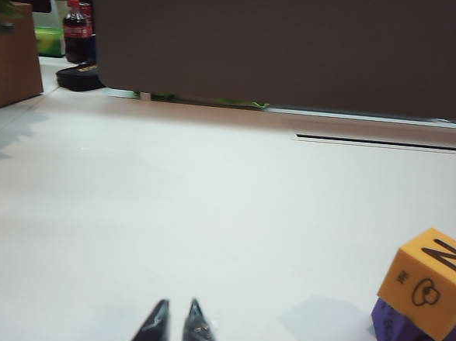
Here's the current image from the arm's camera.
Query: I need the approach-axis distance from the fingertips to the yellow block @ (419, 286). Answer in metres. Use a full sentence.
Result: The axial distance from the jaws to the yellow block @ (419, 286) is 0.117 m.
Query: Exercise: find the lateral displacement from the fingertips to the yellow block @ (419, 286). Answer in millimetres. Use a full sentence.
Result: Lining my fingers up with the yellow block @ (419, 286) takes a sideways move of 153 mm to the right.
